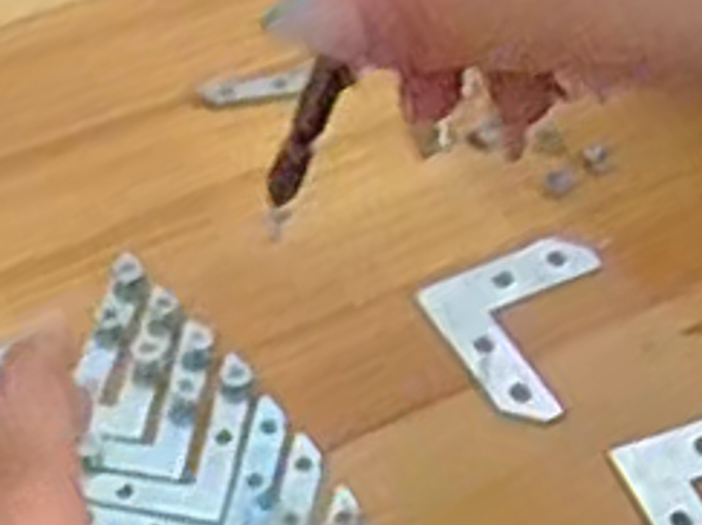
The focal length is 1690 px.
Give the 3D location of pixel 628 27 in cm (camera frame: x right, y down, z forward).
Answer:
(4.3, -3.7, 26.3)

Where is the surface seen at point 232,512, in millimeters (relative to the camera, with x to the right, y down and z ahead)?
(-24, 51, 347)

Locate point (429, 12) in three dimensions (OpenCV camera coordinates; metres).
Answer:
(0.013, -0.042, 0.281)

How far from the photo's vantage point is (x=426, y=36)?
11.12 inches

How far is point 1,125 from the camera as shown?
41.6 centimetres

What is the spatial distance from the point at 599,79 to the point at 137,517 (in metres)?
0.14

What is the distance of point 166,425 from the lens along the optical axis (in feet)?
1.17

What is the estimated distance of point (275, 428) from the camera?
358 millimetres

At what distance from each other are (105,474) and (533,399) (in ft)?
0.31

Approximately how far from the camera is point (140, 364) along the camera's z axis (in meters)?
0.37

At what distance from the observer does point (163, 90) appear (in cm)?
42.3

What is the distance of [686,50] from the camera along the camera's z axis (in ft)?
0.86

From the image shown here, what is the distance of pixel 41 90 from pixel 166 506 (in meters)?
0.13

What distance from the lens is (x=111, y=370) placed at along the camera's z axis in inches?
14.43

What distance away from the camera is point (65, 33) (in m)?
0.44

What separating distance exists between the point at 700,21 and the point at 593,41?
0.057 ft
